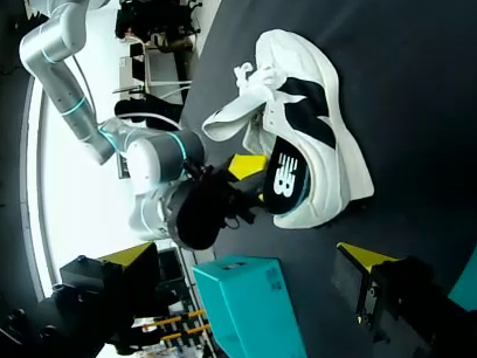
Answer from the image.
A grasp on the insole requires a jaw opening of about 49 mm.
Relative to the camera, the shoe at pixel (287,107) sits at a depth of 281 mm.
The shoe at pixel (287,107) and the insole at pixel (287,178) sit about 82 mm from each other.
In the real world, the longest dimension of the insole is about 74 mm.
